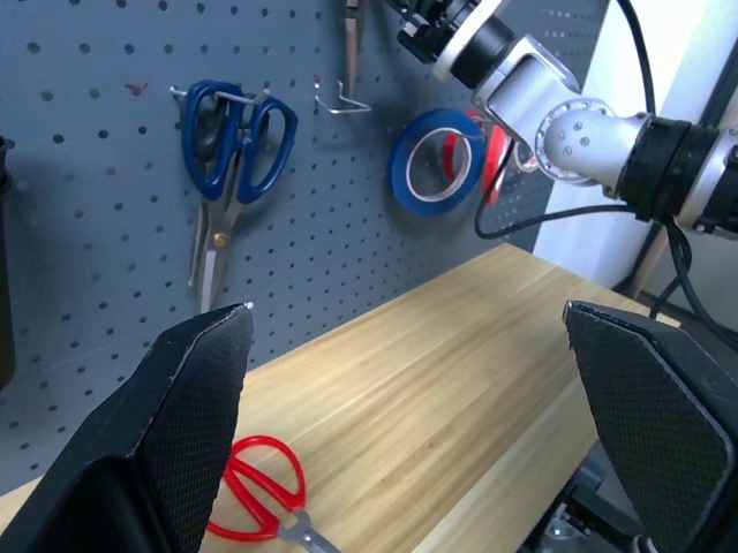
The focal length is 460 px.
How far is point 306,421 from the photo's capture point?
1.373 feet

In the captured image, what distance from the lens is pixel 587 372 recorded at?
0.09 metres

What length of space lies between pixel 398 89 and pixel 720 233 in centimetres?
29.1

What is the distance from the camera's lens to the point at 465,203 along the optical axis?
62.2 centimetres

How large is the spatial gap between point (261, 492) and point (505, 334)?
34.7cm

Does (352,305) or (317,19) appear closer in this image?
(317,19)

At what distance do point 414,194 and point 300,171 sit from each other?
0.437 ft

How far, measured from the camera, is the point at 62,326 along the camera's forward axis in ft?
1.00

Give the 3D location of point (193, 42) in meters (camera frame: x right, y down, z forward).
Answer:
(-0.110, -0.152, 0.285)

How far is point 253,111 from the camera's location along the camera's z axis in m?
0.30

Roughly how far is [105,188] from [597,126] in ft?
1.06

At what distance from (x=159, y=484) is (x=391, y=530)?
0.33m

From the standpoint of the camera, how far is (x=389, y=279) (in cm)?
57.2

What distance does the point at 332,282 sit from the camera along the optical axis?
1.628ft

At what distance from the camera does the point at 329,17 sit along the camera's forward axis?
345 mm

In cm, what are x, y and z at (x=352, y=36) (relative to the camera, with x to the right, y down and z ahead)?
(-1.0, -19.2, 35.2)

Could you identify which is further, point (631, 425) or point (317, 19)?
point (317, 19)

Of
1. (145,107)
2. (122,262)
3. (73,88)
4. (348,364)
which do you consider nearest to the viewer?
(73,88)

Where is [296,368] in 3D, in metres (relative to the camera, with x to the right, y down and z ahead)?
(-0.072, 0.094, 0.475)

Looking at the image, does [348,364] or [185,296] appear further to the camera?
[348,364]

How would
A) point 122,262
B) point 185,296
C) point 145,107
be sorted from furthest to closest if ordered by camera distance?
point 185,296 > point 122,262 > point 145,107

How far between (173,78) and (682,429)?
31.7 cm

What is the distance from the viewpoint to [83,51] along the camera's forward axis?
0.25 meters
